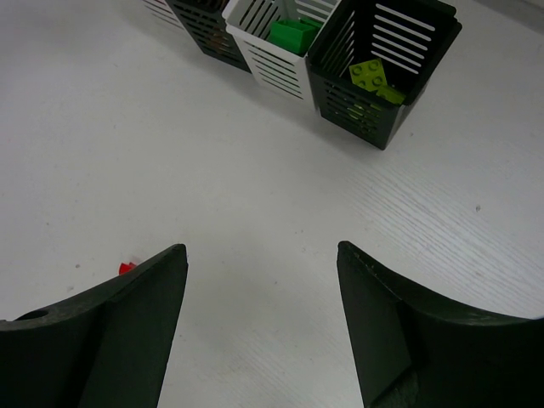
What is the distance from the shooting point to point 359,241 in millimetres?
328

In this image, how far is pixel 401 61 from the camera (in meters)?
0.31

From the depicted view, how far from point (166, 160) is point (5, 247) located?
0.24 metres

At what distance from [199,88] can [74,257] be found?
0.25m

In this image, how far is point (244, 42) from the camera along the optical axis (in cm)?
27.9

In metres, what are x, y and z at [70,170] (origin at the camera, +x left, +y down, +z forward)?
(0.253, -0.045, 0.415)

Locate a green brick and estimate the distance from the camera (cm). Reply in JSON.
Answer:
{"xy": [293, 34], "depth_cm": 29.3}

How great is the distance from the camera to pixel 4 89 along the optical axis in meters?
0.46

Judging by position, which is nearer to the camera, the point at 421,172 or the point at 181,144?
the point at 421,172

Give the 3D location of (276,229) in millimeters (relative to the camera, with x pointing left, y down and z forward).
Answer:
(-3, 24, 348)

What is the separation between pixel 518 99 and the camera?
31.2 cm

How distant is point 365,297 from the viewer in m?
0.10

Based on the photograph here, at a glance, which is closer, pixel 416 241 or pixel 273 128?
pixel 416 241

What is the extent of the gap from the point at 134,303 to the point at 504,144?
34.5 centimetres

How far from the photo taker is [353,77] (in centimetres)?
32.9

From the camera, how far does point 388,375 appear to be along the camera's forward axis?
8.5 centimetres

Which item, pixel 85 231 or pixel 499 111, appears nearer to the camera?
pixel 499 111

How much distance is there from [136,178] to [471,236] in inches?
14.12
